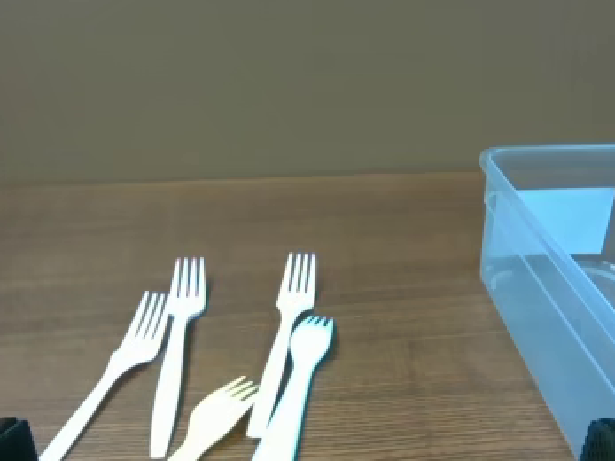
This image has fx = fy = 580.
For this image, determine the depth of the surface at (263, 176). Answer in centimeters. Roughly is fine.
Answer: That's 62cm.
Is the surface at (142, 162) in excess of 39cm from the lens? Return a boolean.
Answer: True
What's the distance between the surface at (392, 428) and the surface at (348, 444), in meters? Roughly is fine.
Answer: About 0.03m apart.
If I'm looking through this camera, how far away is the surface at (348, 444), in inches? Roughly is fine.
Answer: Maybe 12in.
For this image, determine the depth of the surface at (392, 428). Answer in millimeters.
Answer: Depth: 316mm.
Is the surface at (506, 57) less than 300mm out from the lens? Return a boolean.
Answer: False
